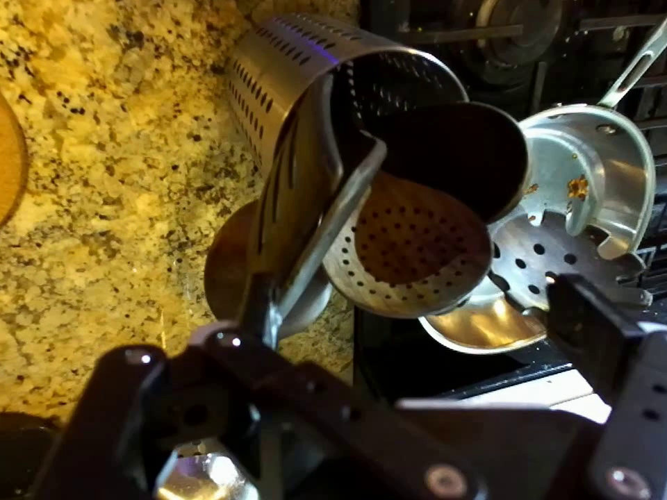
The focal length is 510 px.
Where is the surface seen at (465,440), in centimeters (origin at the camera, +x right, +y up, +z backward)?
(2.2, -3.2, -8.7)

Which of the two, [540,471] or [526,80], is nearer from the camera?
[540,471]

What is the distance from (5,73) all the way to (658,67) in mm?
601

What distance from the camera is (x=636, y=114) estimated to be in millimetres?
552

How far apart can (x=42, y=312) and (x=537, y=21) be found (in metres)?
0.527

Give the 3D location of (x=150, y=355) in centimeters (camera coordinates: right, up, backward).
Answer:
(-3.8, -2.2, -10.6)

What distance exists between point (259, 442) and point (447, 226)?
191 millimetres

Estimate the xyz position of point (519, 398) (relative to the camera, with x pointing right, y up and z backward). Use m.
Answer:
(0.190, -0.152, -0.529)

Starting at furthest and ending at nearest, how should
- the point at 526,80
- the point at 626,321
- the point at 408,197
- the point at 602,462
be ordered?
the point at 526,80, the point at 408,197, the point at 626,321, the point at 602,462

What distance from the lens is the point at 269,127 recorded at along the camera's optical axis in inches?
10.66

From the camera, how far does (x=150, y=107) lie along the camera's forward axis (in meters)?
0.400

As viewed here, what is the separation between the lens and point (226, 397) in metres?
0.113

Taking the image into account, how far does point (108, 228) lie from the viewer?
17.20 inches

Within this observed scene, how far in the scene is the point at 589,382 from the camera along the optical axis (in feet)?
0.453

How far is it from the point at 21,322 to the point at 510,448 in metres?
0.480

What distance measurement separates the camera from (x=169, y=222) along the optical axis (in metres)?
0.452

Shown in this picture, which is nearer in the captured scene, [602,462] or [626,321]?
[602,462]

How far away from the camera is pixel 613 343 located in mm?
128

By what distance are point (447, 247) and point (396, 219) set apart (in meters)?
0.032

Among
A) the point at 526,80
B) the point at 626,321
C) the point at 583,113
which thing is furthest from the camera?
the point at 526,80

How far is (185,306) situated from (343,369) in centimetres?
21.4

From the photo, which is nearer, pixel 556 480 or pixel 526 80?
pixel 556 480

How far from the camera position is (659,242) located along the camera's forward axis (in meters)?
0.663
